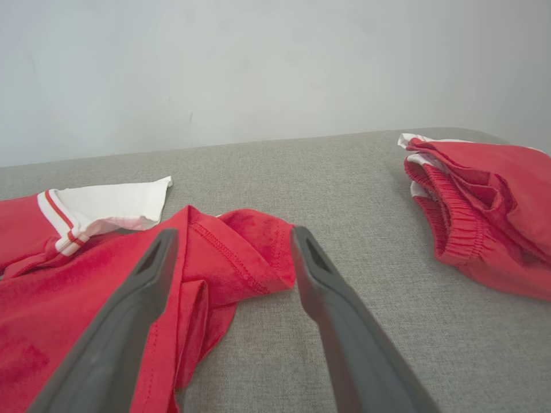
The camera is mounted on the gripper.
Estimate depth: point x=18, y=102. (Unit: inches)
About 19.5 in from the camera.
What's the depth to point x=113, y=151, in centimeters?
Close to 56.4 cm.
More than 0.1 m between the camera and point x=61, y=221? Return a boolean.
true
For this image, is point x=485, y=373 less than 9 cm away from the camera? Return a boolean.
false
